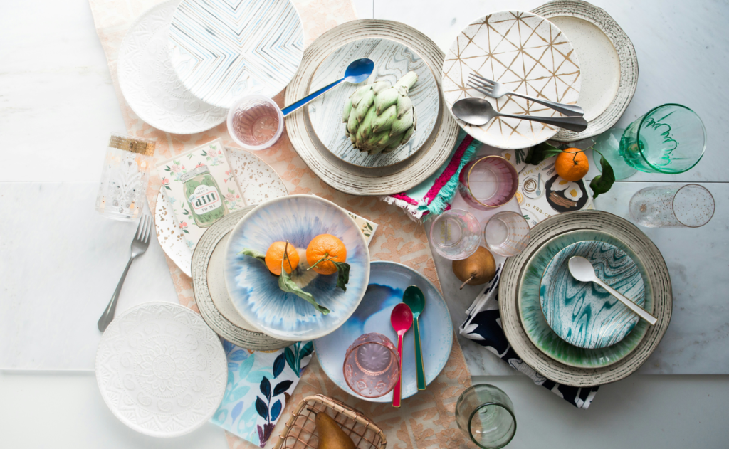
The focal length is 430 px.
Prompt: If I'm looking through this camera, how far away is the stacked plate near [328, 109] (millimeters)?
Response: 707 mm.

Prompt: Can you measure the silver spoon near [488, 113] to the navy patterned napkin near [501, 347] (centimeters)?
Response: 38.4 cm.

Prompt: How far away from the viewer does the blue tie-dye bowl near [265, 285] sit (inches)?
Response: 21.3 in.

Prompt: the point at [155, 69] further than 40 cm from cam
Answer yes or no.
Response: Yes.

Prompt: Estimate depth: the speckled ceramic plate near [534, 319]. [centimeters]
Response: 68.8 cm.

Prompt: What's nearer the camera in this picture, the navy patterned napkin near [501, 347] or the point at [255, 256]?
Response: The point at [255, 256].

